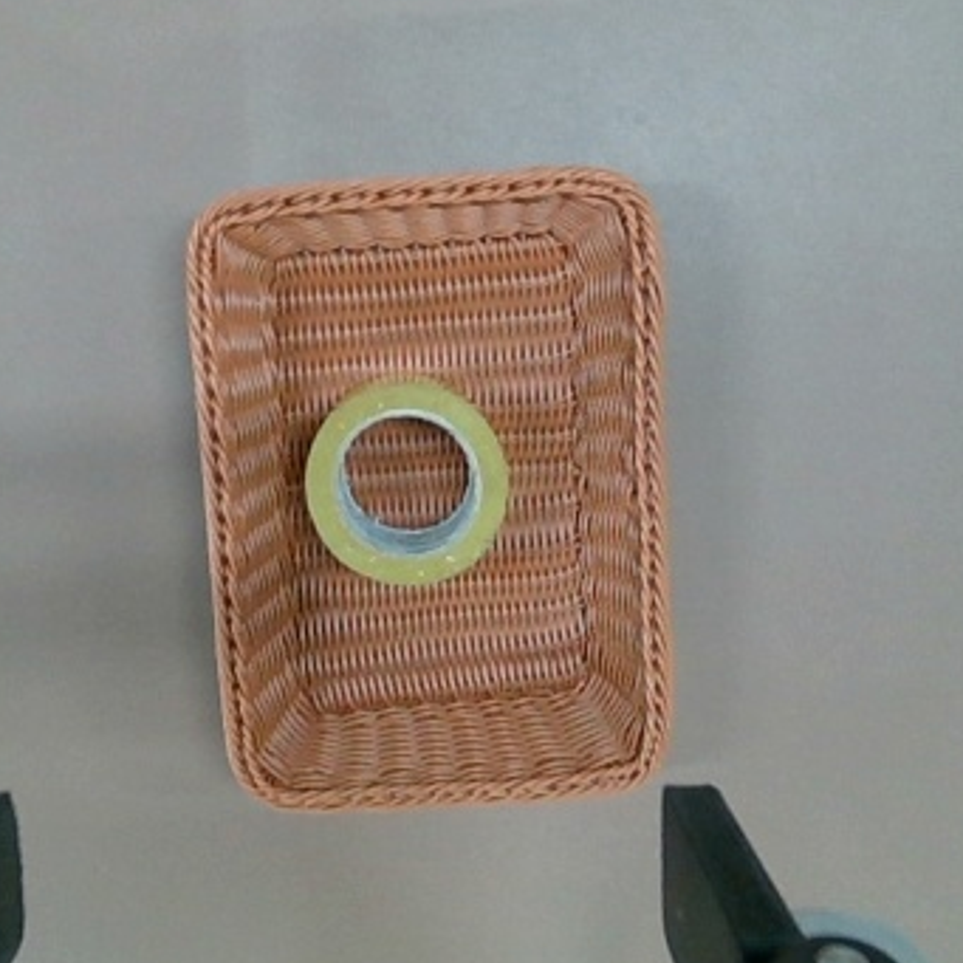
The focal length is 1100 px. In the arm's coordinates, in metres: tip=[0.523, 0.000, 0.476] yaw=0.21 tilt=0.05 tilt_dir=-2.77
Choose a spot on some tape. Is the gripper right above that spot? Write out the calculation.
Tape: at (391, 554)
Going straight down, the gripper lands at: (421, 422)
Gap right in the picture ≈ -0.017 m
Gap up in the picture ≈ -0.072 m
Picture right, in the arm's axes = (cos(yaw), sin(yaw)) = (cos(0.21), sin(0.21)) = (0.978, 0.208)
Picture up, in the arm's axes = (-sin(yaw), cos(yaw)) = (-0.208, 0.978)
Move = gap right · picture right + gap up · picture up = -0.017 · (0.978, 0.208) + (-0.072) · (-0.208, 0.978) = (-0.002, -0.074) m
New position = tip + move = (0.523, 0.000) + (-0.002, -0.074) = (0.521, -0.074) m
Distance to move = √((-0.002)² + (-0.074)²) = 0.074 m
Lined up (within 0.02 m)? 0.074 ≥ 0.02, so no
